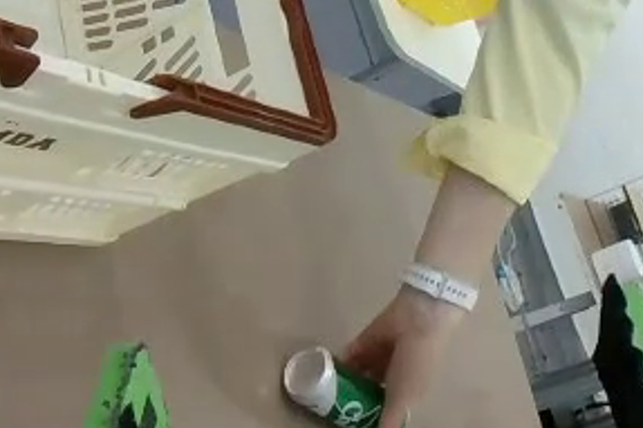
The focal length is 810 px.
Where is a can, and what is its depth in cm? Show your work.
Position in the image: (337, 393)
Edge pixels: (321, 416), (349, 370)
Span in the image = sqrt((349 - 321)^2 + (416 - 370)^2) = 54 px
True span ≈ 4.7 cm
Depth = focal length * true span / span in the image = 810 * 4.7 / 54 = 70.5 cm
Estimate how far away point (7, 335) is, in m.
0.46
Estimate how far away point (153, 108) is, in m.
0.36
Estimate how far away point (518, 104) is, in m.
0.70
